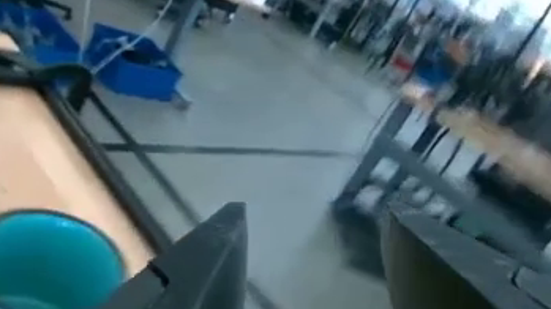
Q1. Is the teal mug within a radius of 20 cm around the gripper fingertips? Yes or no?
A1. no

